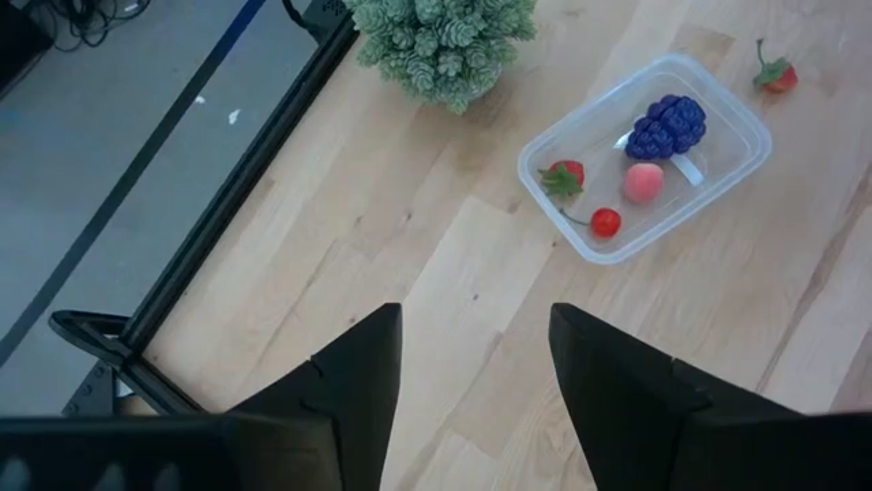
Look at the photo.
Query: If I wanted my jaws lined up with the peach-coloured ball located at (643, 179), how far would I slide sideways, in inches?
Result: 6.2 in right
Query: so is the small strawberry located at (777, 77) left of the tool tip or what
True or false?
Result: False
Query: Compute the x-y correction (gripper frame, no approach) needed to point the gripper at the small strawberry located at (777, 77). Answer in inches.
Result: 11.1 in right and 2.6 in up
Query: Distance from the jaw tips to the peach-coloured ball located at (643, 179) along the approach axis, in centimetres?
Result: ~26.7 cm
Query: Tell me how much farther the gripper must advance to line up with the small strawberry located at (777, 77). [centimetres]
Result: ~31.1 cm
